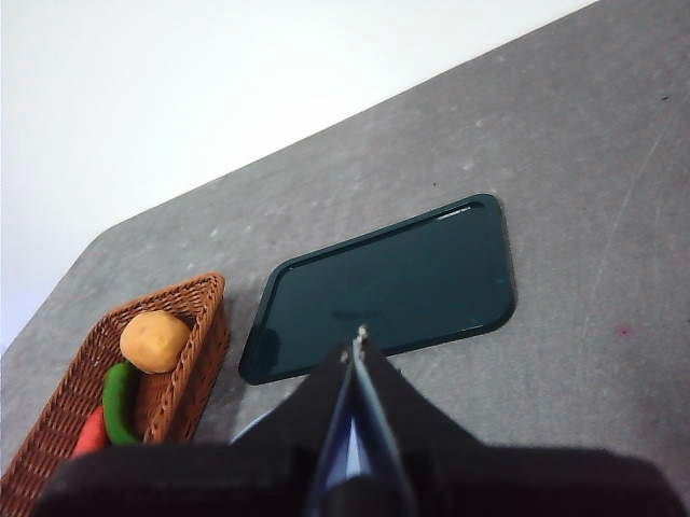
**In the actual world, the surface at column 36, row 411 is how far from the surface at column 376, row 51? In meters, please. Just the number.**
0.694

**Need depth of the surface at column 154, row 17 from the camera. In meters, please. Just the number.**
0.738

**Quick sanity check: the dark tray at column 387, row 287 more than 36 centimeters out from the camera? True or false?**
true

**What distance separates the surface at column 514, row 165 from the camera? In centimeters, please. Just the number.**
48.9

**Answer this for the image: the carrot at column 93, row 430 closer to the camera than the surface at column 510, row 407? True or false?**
false

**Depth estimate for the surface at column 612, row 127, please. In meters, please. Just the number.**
0.453

